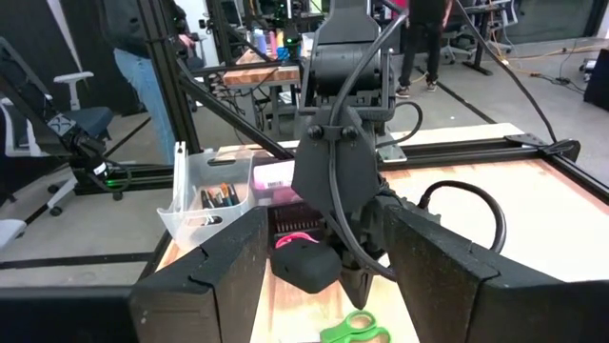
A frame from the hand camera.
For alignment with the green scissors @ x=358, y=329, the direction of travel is right.
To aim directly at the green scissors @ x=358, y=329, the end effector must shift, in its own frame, down.
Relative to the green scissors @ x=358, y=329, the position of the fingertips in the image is higher.
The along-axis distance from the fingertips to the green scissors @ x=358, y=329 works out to 0.174 m.
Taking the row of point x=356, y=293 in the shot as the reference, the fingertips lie above it.
